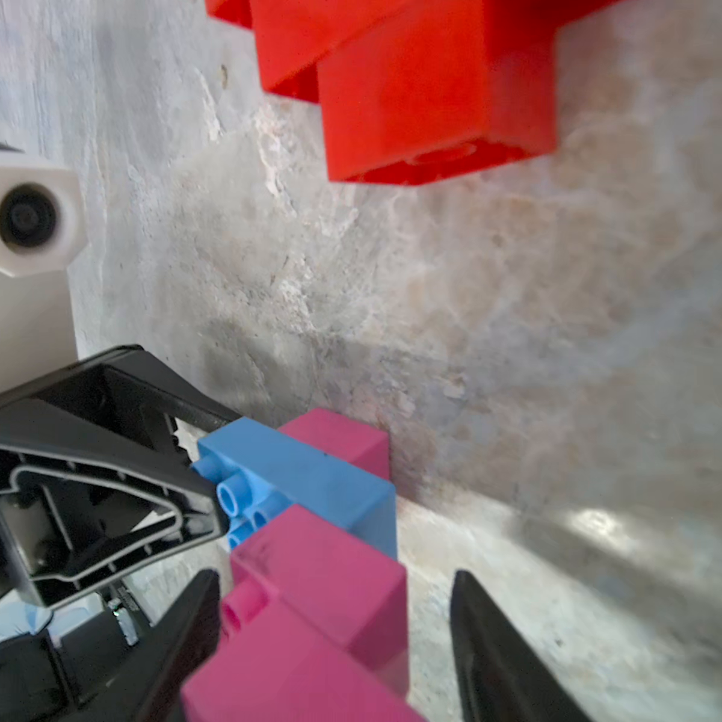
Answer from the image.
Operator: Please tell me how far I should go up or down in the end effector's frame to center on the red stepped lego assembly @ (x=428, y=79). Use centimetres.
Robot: up 9.6 cm
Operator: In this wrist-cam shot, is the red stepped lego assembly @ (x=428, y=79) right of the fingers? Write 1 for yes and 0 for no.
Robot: 1
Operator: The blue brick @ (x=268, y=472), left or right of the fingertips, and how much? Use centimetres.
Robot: left 2.0 cm
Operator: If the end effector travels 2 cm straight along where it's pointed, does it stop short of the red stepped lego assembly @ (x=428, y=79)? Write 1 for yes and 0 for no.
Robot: 0
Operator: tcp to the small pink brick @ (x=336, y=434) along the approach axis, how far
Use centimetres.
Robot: about 4.1 cm
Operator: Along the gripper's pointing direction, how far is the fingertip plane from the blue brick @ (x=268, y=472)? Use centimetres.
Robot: about 2.2 cm
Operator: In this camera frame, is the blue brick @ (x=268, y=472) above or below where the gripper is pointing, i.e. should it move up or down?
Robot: up
